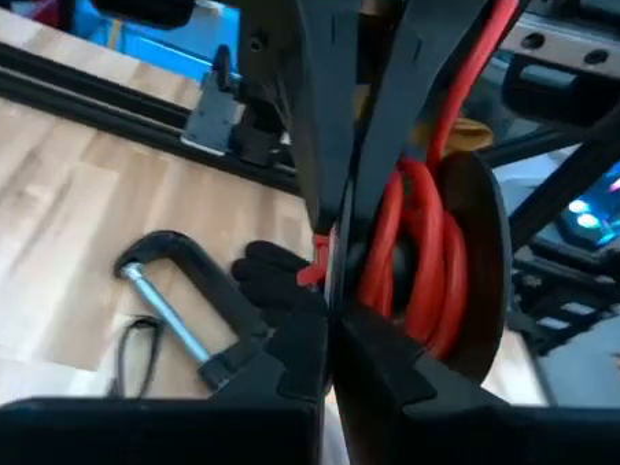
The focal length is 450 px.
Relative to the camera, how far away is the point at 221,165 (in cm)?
51.3

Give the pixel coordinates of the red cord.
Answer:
(428, 248)

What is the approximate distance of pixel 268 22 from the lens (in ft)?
0.413

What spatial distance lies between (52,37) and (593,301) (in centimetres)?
84.8

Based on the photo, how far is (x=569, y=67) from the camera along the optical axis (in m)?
0.156

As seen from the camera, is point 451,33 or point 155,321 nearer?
point 451,33

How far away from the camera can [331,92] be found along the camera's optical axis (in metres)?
0.094

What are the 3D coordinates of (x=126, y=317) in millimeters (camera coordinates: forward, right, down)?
(346, -148, 69)

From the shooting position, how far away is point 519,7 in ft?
0.431

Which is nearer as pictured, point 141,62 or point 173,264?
point 173,264

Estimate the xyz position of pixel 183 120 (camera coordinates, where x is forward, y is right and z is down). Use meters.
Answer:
(0.528, -0.154, -0.136)

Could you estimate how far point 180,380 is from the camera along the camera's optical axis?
0.330 meters

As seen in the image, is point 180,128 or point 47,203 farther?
point 180,128

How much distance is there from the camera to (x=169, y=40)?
237.7 cm

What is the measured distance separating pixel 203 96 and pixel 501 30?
49.5 centimetres

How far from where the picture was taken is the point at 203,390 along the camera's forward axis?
1.091 feet

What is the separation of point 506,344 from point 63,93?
1.886ft

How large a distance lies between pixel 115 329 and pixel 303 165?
298 mm
